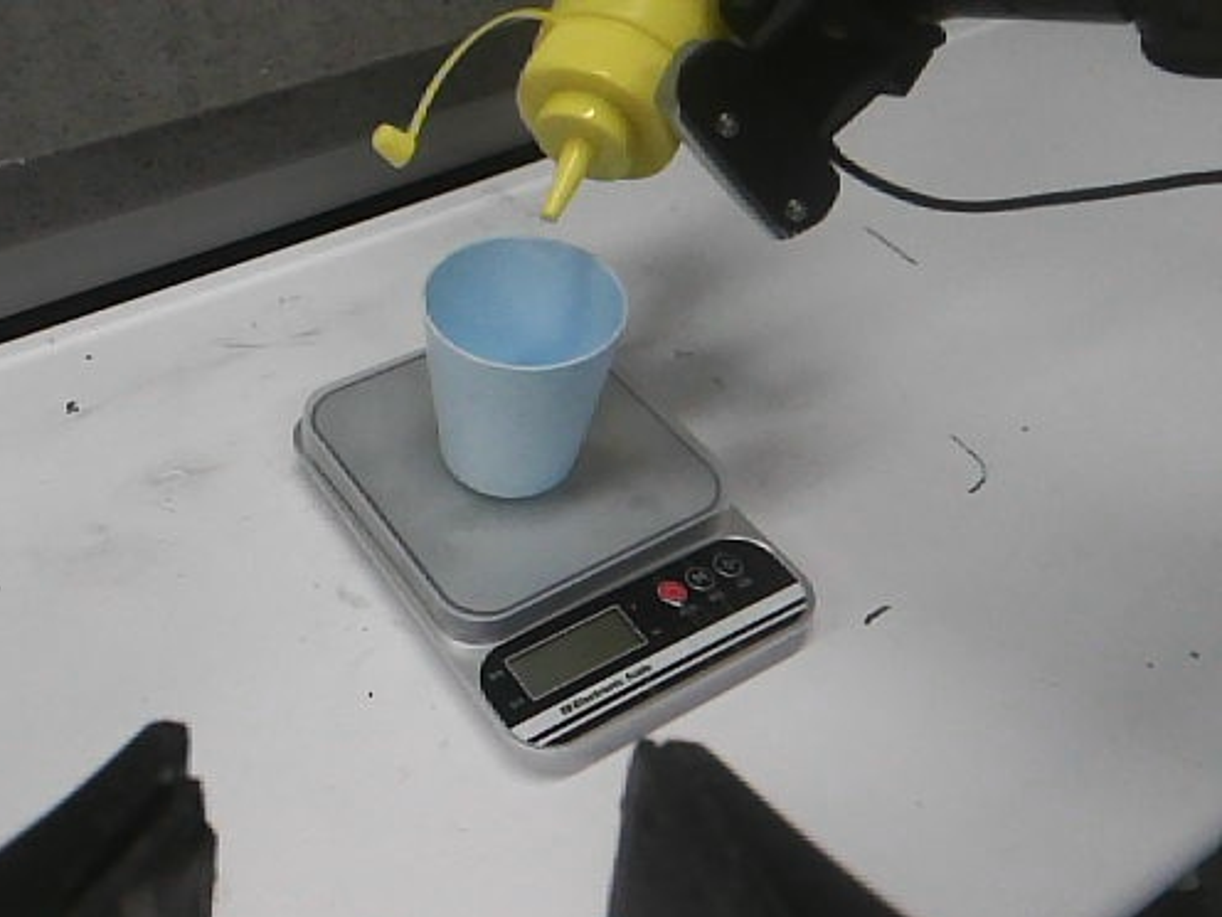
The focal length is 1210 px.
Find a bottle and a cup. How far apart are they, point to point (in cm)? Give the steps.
Bottle: pixel (599, 60), depth ~ 40.4 cm
Cup: pixel (523, 314), depth ~ 48.4 cm
Difference across the image ~ 7.2 cm
Depth difference = 48.4 - 40.4 = 8.0 cm
Distance = sqrt(difference across the image**2 + depth difference**2) = sqrt(7.2**2 + 8.0**2) = 10.8 cm
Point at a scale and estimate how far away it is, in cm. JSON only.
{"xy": [594, 605], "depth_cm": 47.7}
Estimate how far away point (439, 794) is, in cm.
44.6
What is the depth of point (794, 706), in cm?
47.5
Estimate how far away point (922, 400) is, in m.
0.592
